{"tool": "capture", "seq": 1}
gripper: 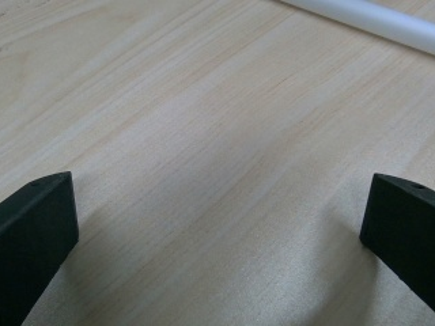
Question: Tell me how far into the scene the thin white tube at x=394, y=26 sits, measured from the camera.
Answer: 14.1 cm

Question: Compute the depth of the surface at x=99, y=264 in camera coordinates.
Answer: 9.1 cm

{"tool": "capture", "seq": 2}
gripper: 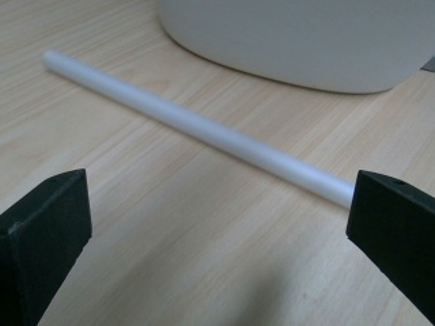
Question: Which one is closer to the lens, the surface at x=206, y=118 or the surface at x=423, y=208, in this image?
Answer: the surface at x=423, y=208

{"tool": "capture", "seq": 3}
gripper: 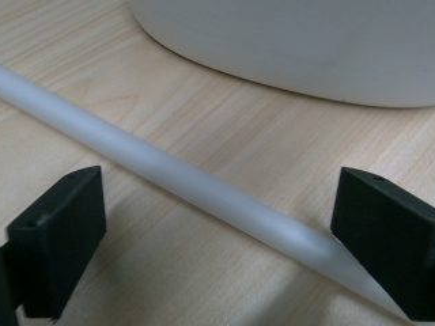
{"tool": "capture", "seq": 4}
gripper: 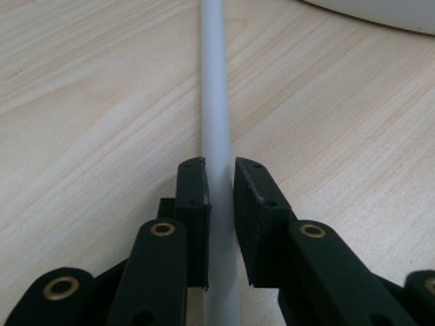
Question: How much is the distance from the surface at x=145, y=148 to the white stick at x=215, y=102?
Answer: 3.4 cm

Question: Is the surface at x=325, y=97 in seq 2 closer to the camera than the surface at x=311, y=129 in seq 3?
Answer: no

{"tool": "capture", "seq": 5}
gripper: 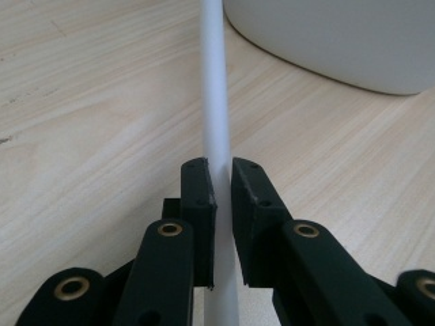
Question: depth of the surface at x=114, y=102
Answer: 16.9 cm

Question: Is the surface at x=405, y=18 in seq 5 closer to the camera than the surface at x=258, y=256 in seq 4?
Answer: no

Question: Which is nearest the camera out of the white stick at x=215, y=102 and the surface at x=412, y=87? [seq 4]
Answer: the white stick at x=215, y=102

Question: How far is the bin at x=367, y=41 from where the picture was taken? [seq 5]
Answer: 19.0 cm

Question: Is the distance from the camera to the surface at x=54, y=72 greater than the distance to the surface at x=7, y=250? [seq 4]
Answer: yes

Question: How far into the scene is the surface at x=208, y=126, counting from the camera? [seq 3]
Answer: 12.3 cm

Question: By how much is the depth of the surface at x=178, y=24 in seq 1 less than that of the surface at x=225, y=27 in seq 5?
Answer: 8.1 cm

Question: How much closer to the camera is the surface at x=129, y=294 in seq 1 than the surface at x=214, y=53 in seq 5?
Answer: 4.7 cm

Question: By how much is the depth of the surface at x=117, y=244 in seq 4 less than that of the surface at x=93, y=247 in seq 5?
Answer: 2.4 cm

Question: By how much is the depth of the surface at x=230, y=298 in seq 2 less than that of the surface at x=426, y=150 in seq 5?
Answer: 8.5 cm

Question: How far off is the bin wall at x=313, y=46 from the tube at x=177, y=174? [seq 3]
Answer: 6.8 cm

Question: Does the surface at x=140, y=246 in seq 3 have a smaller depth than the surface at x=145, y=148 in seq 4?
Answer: yes

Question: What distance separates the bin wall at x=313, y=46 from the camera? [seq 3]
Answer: 11.1 cm

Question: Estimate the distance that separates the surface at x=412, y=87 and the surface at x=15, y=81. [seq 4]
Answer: 18.7 cm

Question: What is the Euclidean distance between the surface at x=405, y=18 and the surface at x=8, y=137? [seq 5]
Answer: 22.7 cm

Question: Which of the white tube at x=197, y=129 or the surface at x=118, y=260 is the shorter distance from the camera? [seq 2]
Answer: the surface at x=118, y=260

